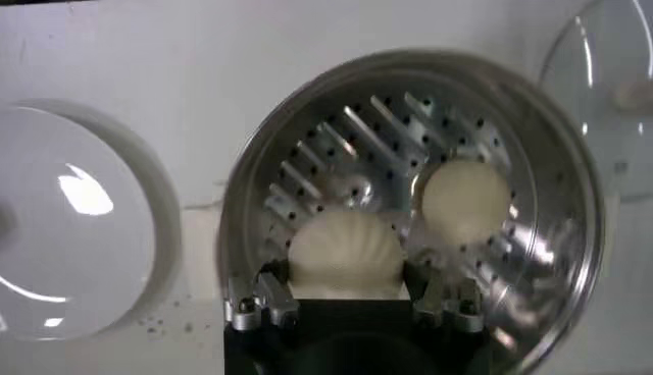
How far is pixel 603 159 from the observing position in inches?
17.54

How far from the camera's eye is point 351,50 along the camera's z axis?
0.408m

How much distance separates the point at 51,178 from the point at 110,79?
0.503ft

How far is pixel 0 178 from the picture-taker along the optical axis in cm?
43.0

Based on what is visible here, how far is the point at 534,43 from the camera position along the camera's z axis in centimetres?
41.2

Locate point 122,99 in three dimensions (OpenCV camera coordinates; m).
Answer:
(-0.259, -0.112, 0.414)

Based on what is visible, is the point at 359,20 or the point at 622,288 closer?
the point at 359,20

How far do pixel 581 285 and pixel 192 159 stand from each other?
1.404 feet

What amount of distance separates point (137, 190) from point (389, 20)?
38.3 cm

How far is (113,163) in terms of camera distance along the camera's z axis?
0.426 meters

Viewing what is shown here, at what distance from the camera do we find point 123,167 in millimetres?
426

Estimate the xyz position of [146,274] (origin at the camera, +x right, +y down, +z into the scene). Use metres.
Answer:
(-0.252, 0.118, 0.456)

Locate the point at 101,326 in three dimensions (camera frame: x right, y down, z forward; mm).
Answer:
(-326, 196, 471)

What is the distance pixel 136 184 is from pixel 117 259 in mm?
110

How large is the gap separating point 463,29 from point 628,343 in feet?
1.732

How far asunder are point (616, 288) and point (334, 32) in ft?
1.773

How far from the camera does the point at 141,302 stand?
1.536 feet

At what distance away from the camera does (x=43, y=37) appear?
0.400 m

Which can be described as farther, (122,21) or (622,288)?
(622,288)

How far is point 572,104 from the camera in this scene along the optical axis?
431mm
